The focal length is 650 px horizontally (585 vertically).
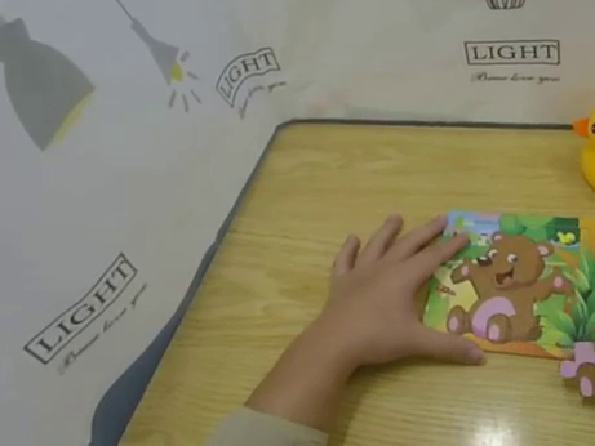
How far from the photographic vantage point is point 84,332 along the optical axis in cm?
54.3

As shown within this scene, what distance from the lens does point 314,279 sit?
0.622 metres

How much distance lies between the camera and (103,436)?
587mm

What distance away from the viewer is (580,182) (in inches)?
22.83

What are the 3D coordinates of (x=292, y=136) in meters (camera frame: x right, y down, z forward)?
(-0.005, -0.110, 0.757)

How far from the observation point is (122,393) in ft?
1.982

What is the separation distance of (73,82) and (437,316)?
0.339m

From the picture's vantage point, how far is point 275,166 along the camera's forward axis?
2.430 feet

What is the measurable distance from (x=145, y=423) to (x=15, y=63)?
1.114 feet

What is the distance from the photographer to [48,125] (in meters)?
0.437

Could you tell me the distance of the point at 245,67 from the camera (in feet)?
2.239

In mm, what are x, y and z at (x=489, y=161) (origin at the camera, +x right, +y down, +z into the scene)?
(192, -67, 634)

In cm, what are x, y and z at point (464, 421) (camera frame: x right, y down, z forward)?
(12.7, 16.7, 50.3)

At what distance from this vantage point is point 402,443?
51.1 centimetres
